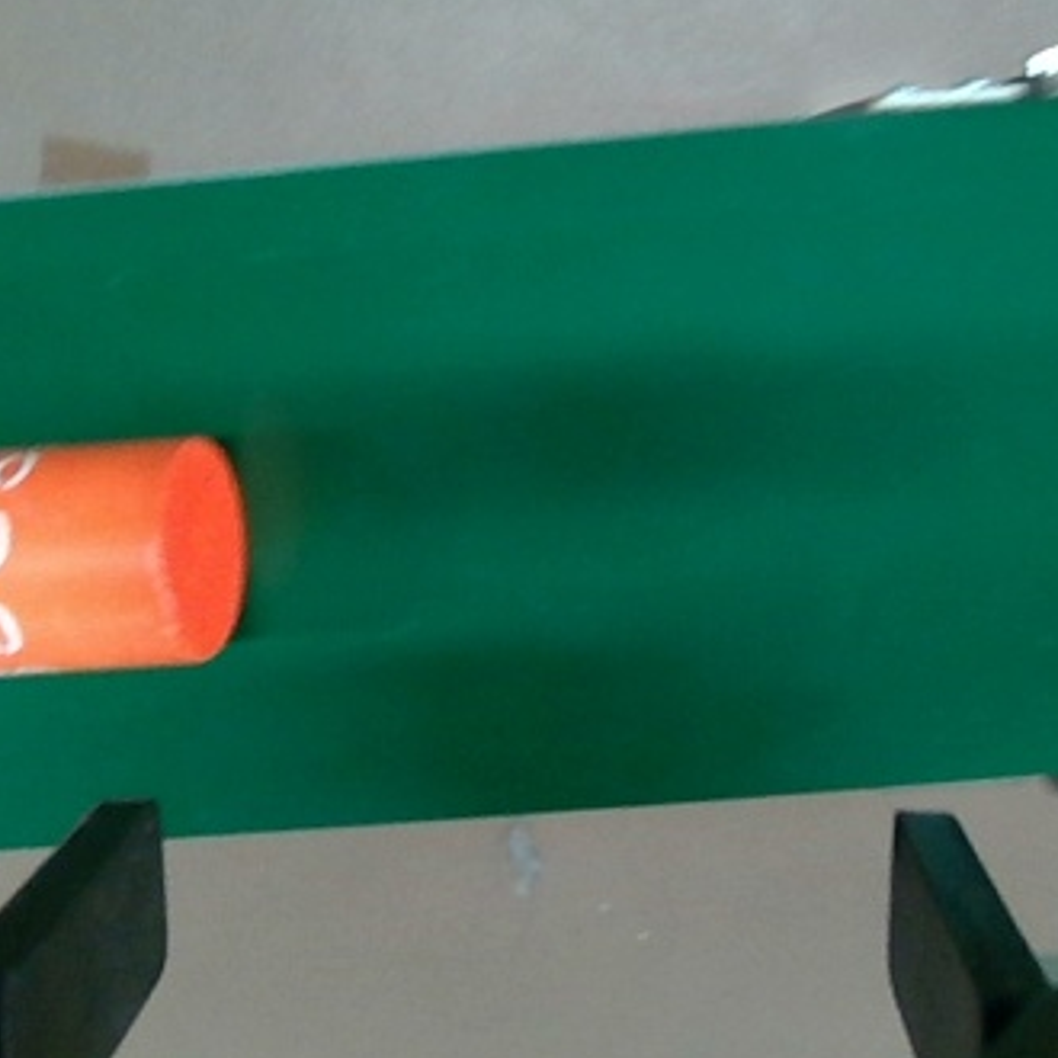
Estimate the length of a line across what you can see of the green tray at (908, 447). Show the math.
Actual size ≈ 14.5 cm
Edge pixels: (465, 159), (520, 811)
Apparent size = √((520 − 465)² + (811 − 159)²) = 654 px
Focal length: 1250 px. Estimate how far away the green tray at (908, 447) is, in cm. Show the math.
Depth = focal length × actual size / apparent size = 1250 × 14.5 / 654 = 27.7 cm
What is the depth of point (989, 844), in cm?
35.8
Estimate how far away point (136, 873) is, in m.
0.14
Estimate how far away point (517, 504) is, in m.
0.27
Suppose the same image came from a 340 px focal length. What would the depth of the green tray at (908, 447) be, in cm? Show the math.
Depth = focal length × actual size / apparent size = 340 × 14.5 / 654 = 7.5 cm
